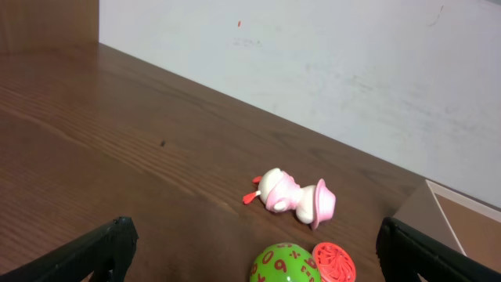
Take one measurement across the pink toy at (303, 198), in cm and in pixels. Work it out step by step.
Physical span ≈ 12.3 cm
Edge pixels: (253, 180), (334, 210)
Apparent span = sqrt((334 - 253)^2 + (210 - 180)^2) = 86 px
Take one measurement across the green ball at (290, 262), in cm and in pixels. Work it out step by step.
Physical span ≈ 5.3 cm
Edge pixels: (254, 262), (314, 262)
Apparent span = 314 - 254 = 60 px
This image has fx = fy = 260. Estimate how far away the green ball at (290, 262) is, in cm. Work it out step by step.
Depth = focal length * physical span / apparent span = 260 * 5.3 / 60 = 23.0 cm
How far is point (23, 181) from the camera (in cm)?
27.2
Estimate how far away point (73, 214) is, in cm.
25.9
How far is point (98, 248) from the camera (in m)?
0.077
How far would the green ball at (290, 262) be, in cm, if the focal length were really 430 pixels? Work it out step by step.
Depth = focal length * physical span / apparent span = 430 * 5.3 / 60 = 38.0 cm
